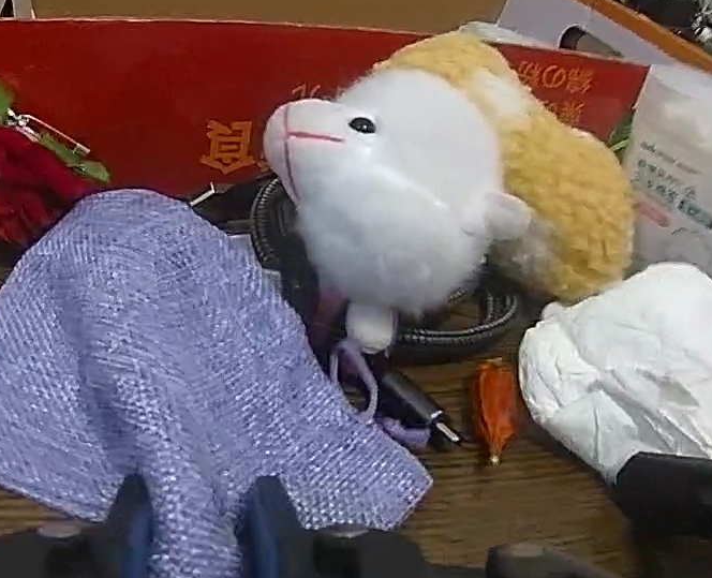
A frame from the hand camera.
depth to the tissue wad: 195 mm
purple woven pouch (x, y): <147, 368>
